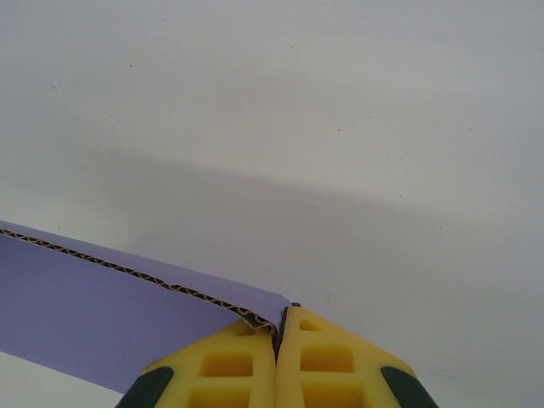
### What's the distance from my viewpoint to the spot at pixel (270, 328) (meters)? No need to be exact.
0.08

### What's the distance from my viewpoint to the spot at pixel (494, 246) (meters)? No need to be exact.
0.21

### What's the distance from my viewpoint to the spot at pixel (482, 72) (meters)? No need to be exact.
0.28

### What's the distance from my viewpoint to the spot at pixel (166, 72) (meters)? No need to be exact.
0.33

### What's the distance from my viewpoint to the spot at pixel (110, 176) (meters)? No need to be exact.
0.28

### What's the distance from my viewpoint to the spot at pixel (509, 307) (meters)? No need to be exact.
0.19

